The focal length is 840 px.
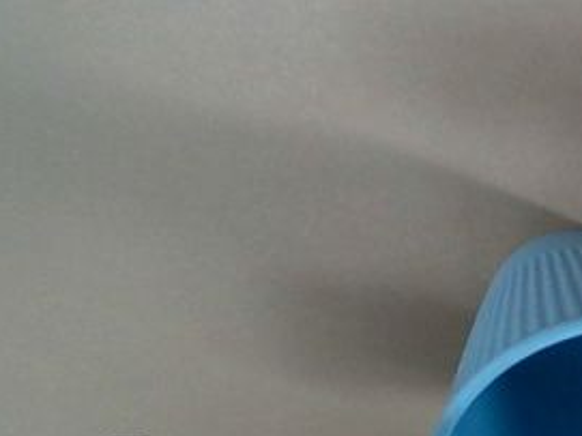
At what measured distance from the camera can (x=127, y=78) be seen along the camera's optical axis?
10.35 inches

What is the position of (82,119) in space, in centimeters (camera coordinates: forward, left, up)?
(26.9, 6.2, 3.1)

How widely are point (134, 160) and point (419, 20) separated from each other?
0.098 m

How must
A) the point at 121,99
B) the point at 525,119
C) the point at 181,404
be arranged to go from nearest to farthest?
1. the point at 525,119
2. the point at 121,99
3. the point at 181,404

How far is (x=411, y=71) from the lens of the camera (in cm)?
24.3

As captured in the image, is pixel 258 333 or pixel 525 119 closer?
pixel 525 119

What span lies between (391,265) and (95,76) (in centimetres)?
10.7

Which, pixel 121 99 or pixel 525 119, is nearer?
pixel 525 119

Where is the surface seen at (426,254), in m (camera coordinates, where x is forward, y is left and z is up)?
(0.257, -0.042, -0.011)

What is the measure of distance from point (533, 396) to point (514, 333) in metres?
0.117

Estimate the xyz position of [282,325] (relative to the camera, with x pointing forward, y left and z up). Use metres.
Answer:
(0.273, 0.002, -0.034)

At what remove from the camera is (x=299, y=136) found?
25.6 cm

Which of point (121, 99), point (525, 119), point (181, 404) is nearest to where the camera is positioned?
point (525, 119)

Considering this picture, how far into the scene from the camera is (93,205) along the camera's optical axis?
0.905 ft

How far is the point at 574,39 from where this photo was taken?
9.06 inches

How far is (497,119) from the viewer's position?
241 mm

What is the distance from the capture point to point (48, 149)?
274 mm

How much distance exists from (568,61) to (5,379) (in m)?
0.210

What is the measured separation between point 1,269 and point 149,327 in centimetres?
5.1

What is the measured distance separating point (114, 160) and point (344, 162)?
0.234ft

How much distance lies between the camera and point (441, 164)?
0.248m

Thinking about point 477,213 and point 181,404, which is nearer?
point 477,213

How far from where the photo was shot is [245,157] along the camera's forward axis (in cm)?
26.1
